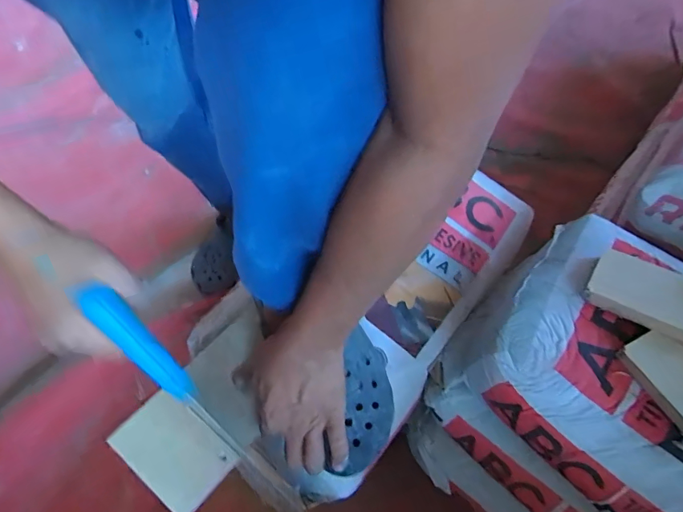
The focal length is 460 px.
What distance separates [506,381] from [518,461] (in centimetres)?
12.7

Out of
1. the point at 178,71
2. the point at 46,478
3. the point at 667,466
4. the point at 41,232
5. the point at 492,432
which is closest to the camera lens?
the point at 41,232

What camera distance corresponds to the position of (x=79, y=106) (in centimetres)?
127.9

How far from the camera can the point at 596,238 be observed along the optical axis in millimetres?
560

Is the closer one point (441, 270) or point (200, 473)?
point (200, 473)

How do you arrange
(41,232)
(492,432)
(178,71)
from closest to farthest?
(41,232), (492,432), (178,71)

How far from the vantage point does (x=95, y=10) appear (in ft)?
1.661

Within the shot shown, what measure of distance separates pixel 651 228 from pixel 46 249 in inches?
26.28

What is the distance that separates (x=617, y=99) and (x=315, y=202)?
143.7 centimetres

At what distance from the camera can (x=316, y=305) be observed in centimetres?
38.1

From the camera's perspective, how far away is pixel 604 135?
1.373m

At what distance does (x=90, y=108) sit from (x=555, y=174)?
1.347m

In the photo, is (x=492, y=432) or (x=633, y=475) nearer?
(x=633, y=475)

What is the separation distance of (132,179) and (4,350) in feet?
1.862

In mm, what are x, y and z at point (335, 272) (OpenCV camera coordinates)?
(-5, 13, 353)

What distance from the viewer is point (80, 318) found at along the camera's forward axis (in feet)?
1.171

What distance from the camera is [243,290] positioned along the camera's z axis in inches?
24.87

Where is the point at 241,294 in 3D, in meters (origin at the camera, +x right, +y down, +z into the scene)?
(-0.138, 0.054, 0.630)

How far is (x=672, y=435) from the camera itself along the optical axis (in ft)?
1.464

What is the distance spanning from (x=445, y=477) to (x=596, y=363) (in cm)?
28.1

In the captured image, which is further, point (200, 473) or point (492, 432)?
point (492, 432)

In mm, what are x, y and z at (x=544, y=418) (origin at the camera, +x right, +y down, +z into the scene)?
(207, 166, 464)

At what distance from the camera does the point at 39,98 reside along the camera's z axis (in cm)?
125.4
